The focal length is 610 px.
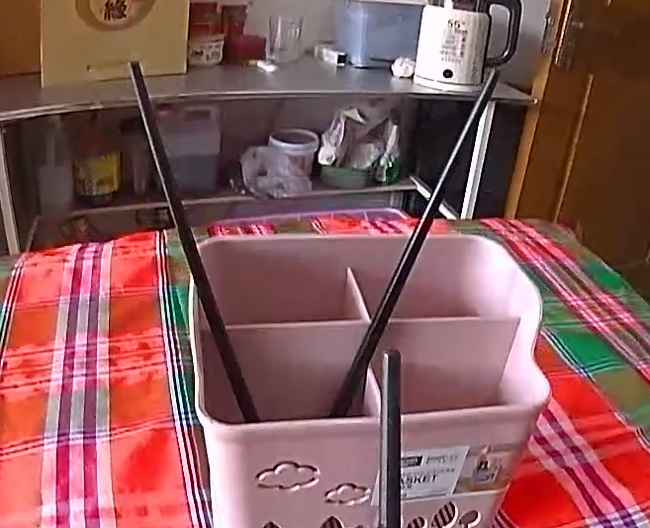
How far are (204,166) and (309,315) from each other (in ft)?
4.047

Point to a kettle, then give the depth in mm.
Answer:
(458, 34), 1173 mm

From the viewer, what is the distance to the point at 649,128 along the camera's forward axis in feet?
4.921

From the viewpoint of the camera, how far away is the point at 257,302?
0.957ft

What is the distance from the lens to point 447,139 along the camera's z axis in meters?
1.541

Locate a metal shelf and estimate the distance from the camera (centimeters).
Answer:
(241, 85), 116.0 centimeters

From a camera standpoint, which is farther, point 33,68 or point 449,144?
point 449,144

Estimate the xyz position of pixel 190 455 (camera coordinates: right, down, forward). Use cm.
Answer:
(-8.0, 10.8, 33.5)

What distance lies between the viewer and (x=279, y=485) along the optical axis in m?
0.235

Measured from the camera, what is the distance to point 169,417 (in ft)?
1.178

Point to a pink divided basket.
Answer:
[370, 460]

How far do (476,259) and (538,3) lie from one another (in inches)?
65.32

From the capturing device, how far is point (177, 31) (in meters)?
1.197

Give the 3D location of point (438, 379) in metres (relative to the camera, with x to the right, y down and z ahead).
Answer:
(0.052, 0.053, 0.274)

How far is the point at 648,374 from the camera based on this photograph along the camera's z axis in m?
0.438

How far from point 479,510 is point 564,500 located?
80 millimetres

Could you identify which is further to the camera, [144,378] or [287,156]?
[287,156]

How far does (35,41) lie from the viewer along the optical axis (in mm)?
1268

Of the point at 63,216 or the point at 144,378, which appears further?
the point at 63,216

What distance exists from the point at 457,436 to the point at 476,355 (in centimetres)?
5.0
